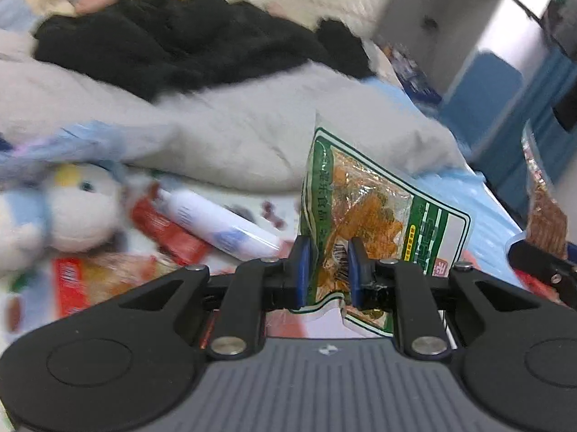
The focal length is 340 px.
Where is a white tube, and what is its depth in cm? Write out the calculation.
Position in the image: (210, 221)
Edges: (207, 242), (225, 208)
Span in the image = sqrt((225 - 207)**2 + (242 - 208)**2) = 38 px
Physical span ~ 5.7 cm
Depth = focal length * physical span / span in the image = 340 * 5.7 / 38 = 51.0 cm
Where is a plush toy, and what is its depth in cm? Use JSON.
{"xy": [71, 213], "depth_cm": 33.3}
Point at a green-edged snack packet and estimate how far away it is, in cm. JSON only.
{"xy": [351, 197], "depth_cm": 16.2}
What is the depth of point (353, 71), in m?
1.43
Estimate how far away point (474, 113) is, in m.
1.84
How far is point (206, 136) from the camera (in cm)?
57.7
